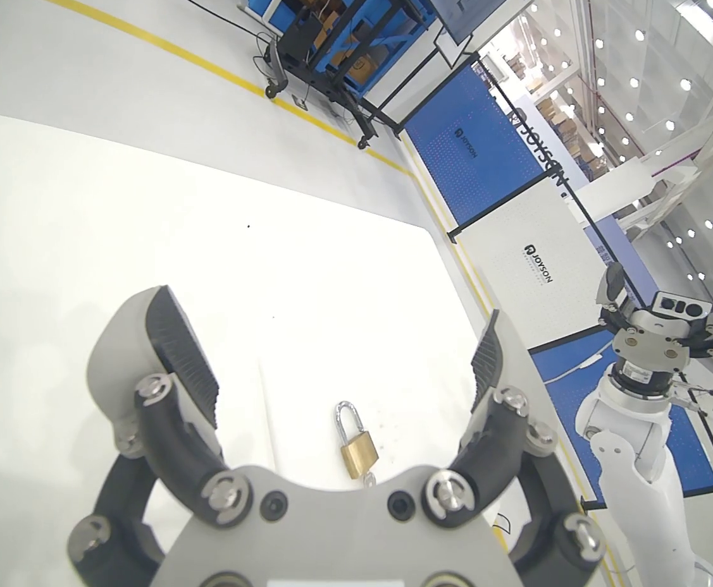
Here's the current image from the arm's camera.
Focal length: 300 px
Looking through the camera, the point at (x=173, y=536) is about 0.191m away.
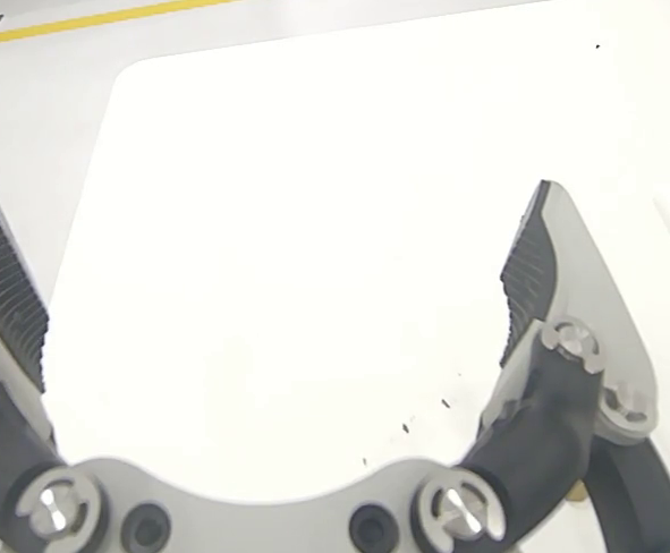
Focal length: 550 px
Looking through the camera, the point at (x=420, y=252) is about 0.345m away.
